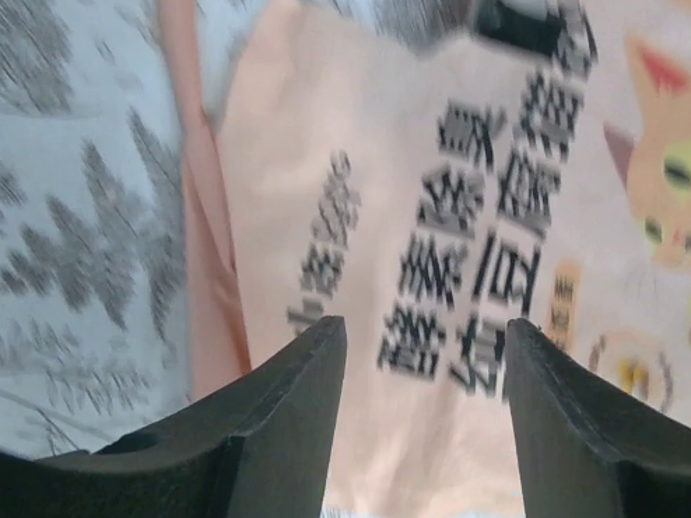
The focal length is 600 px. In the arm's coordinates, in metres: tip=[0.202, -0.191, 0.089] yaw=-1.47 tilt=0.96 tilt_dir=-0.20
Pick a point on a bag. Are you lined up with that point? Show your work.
Bag: at (623, 185)
Where the gripper would land, going straight down: (354, 313)
Offset right in the picture ≈ 0.105 m
Offset up in the picture ≈ 0.050 m
Picture right, in the arm's axes = (cos(yaw), sin(yaw)) = (cos(-1.47), sin(-1.47)) = (0.101, -0.995)
Picture up, in the arm's axes = (-sin(yaw), cos(yaw)) = (0.995, 0.101)
Move = offset right * picture right + offset up * picture up = 0.105 * (0.101, -0.995) + 0.050 * (0.995, 0.101) = (0.060, -0.099) m
New position = tip + move = (0.202, -0.191) + (0.060, -0.099) = (0.262, -0.290) m
Length of the move = sqrt(0.060^2 + (-0.099)^2) = 0.116 m
Lined up (within 0.02 m)? 0.116 >= 0.02, so no
